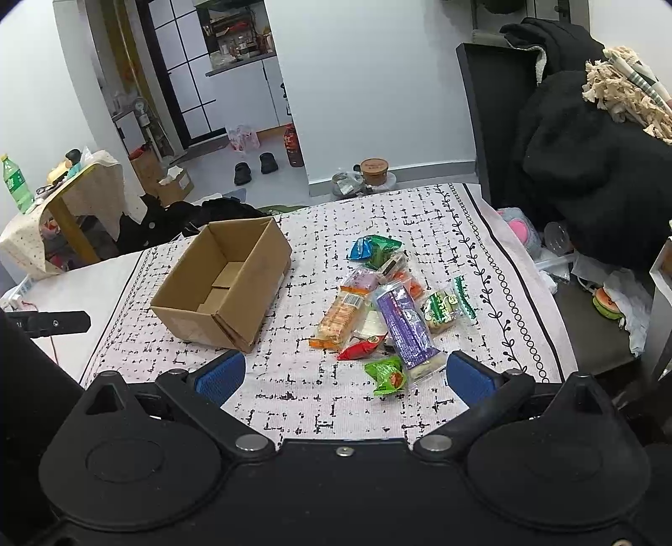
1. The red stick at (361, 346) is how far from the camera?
37.9 cm
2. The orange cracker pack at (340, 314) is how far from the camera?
43.3 cm
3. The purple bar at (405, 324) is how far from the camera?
36.9 cm
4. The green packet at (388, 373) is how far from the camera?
34.5 cm
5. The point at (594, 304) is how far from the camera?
39.2 cm
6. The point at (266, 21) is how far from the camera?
209.0 cm
